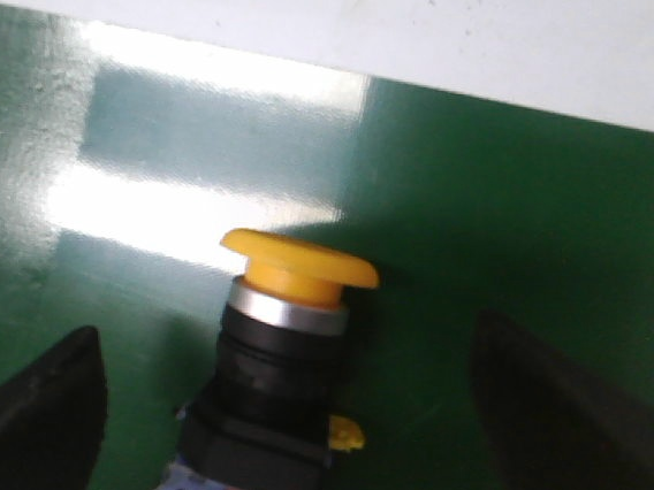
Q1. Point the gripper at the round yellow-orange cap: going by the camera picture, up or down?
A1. Up, toward the round yellow-orange cap.

